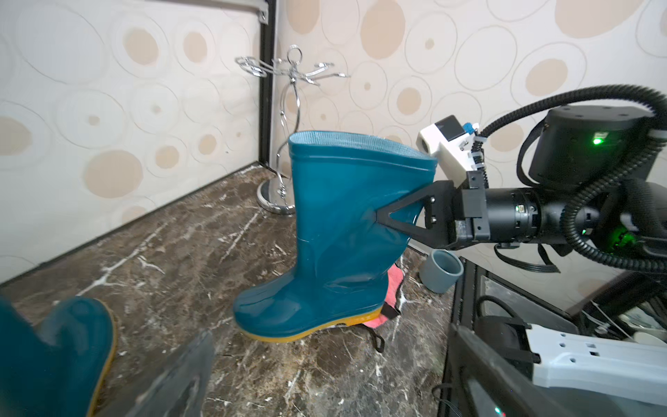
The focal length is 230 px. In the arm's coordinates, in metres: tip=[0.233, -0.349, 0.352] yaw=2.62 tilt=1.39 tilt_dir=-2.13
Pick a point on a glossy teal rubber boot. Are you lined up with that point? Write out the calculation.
Glossy teal rubber boot: at (343, 235)
Where the gripper would land if lowered vertically: below the image
Error right in the image: about 0.031 m
Error up in the image: about 0.145 m
Image right, in the arm's axes = (cos(yaw), sin(yaw)) = (cos(2.62), sin(2.62)) = (-0.867, 0.498)
Image up, in the arm's axes = (-sin(yaw), cos(yaw)) = (-0.498, -0.867)
Move = error right * image right + error up * image up = 0.031 * (-0.867, 0.498) + 0.145 * (-0.498, -0.867) = (-0.099, -0.110) m
Target = tip + move = (0.233, -0.349) + (-0.099, -0.110) = (0.134, -0.459) m
Length of the move = sqrt((-0.099)^2 + (-0.110)^2) = 0.148 m
Lined up (within 0.02 m)? 0.148 >= 0.02, so no
